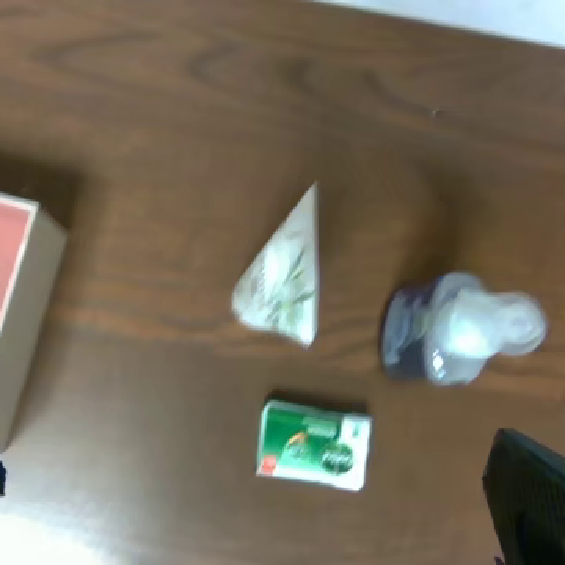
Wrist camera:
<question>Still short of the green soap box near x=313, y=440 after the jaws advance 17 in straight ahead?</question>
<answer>No</answer>
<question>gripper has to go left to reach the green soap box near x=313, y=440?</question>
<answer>No</answer>
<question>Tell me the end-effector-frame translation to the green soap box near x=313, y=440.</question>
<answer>Right by 2.4 in, then down by 8.4 in, then forward by 9.7 in</answer>
